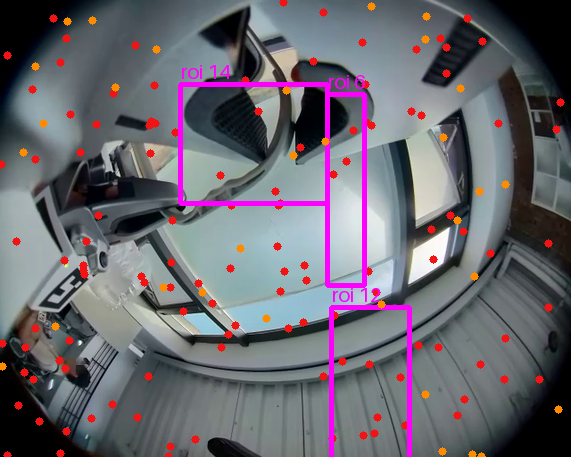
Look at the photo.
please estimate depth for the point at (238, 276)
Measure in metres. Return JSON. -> {"result_m": 0.928}
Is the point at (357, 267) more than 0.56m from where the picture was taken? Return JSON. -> {"result": true}
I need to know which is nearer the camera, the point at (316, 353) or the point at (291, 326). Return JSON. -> {"result": "point at (316, 353)"}
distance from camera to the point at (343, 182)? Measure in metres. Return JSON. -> {"result_m": 0.695}
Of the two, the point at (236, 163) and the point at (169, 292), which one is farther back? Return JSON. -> {"result": "point at (169, 292)"}
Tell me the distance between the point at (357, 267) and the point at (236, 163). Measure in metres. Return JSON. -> {"result_m": 1.039}
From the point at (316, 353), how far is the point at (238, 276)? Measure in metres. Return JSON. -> {"result_m": 0.954}
